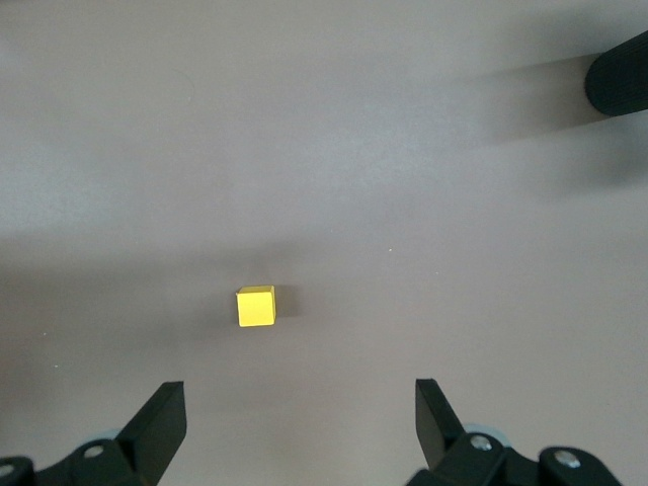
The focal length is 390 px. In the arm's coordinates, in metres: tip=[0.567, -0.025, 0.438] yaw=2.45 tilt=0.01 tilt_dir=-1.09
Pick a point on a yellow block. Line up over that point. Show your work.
Yellow block: at (257, 311)
Where the gripper would land: (320, 252)
Gap right in the image: about -0.091 m
Gap up in the image: about -0.080 m
Image right, in the arm's axes = (cos(yaw), sin(yaw)) = (cos(2.45), sin(2.45)) = (-0.770, 0.638)
Image up, in the arm's axes = (-sin(yaw), cos(yaw)) = (-0.638, -0.770)
Move = gap right * image right + gap up * image up = -0.091 * (-0.770, 0.638) + (-0.080) * (-0.638, -0.770) = (0.121, 0.004) m
Goal = tip + move = (0.567, -0.025) + (0.121, 0.004) = (0.688, -0.021) m
Length of the move = sqrt(0.121^2 + 0.004^2) = 0.121 m
Lined up already (within 0.02 m)? 0.121 >= 0.02, so no
